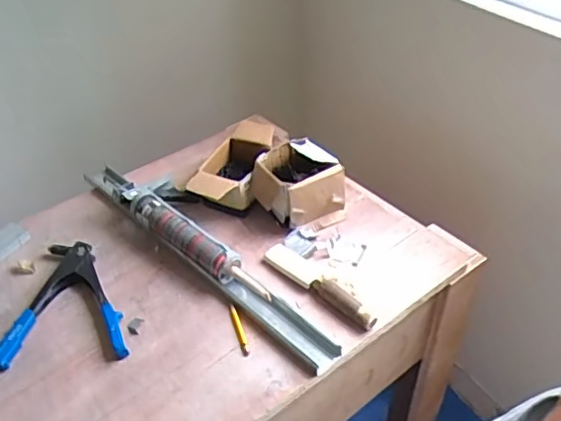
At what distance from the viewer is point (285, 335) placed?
0.845 metres

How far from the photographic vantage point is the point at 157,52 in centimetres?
97.5

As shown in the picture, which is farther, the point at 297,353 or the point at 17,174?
the point at 17,174

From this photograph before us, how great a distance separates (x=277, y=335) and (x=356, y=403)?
0.755 feet

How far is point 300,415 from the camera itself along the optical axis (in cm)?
85.8

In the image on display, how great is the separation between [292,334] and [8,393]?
1.333 feet

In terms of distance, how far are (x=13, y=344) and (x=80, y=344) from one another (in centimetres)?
9.6

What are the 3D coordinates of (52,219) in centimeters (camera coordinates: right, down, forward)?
(-43.1, 1.8, 107.4)

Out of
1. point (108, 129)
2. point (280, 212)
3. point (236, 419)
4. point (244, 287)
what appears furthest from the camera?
point (108, 129)

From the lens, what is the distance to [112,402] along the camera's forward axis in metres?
0.778

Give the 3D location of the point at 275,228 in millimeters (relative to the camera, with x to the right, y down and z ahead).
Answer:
(-10, 33, 1026)

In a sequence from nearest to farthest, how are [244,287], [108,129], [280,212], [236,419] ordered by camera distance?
[236,419] < [244,287] < [280,212] < [108,129]

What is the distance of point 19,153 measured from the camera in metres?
1.213

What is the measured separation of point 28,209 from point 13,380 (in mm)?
696

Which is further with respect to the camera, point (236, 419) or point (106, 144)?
point (106, 144)

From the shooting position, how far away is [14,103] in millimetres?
1059

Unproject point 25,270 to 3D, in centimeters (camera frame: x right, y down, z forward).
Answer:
(-43.7, 10.2, 96.9)

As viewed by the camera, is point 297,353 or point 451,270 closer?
point 297,353

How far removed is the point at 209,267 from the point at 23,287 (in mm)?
324

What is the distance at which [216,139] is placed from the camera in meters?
1.252

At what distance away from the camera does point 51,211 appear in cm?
107.8

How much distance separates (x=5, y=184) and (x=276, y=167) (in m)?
0.673

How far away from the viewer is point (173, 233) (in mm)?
948
